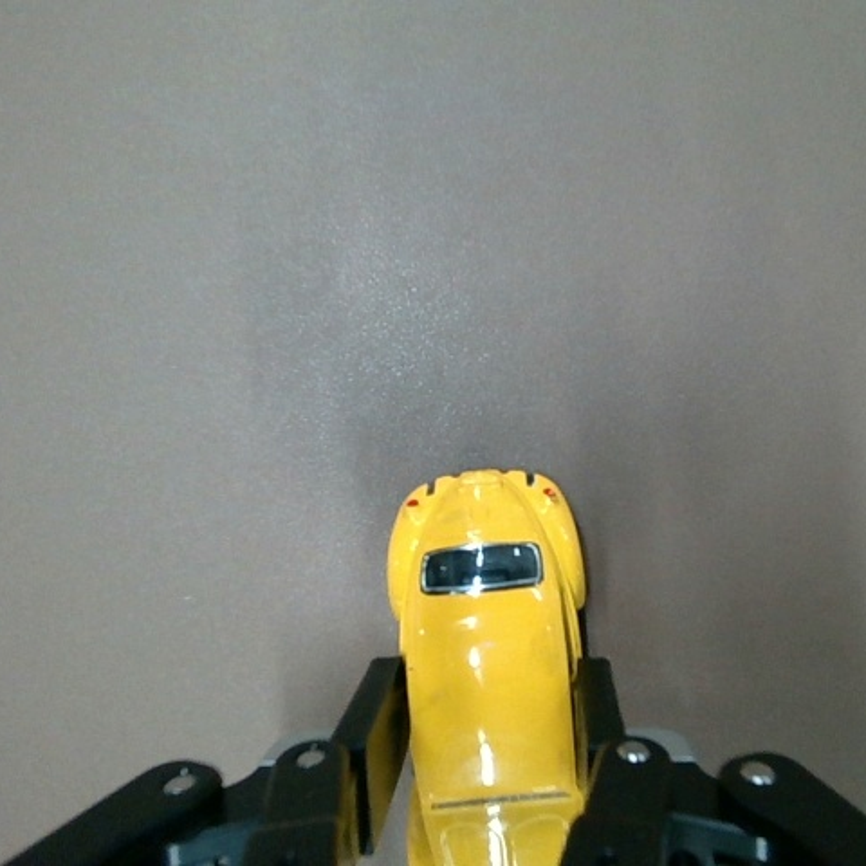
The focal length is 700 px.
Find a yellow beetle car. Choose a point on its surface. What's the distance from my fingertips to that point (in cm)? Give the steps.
Where the fingertips would meet: at (490, 690), depth ≈ 16.4 cm
Yellow beetle car: at (486, 567), depth ≈ 15.5 cm
Ahead = object depth - fingertip depth = 15.5 - 16.4 = -0.9 cm
Right of the fingertips ≈ 0.0 cm
Down from the fingertips ≈ -3.1 cm
Distance = √(ahead² + right² + down²) = √((-0.9)² + 0.0² + (-3.1)²) = 3.2 cm
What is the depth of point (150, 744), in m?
0.180
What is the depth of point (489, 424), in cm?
18.5
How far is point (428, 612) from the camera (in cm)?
15.2
